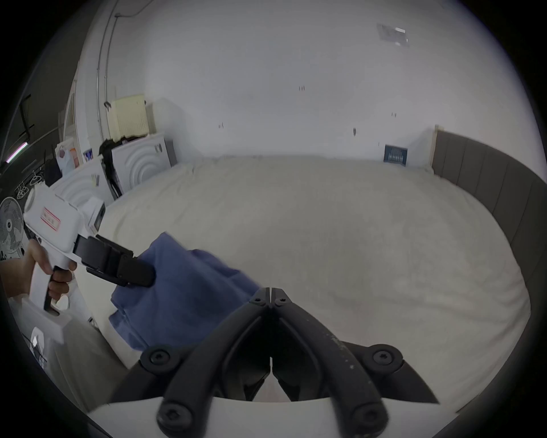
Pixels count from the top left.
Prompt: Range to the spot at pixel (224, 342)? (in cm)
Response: 5cm

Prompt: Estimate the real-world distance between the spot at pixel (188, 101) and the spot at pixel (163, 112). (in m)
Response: 0.38m

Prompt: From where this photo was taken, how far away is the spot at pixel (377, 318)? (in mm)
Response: 174mm

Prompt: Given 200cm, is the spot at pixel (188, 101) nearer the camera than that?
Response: Yes

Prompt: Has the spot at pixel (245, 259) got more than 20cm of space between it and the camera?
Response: Yes

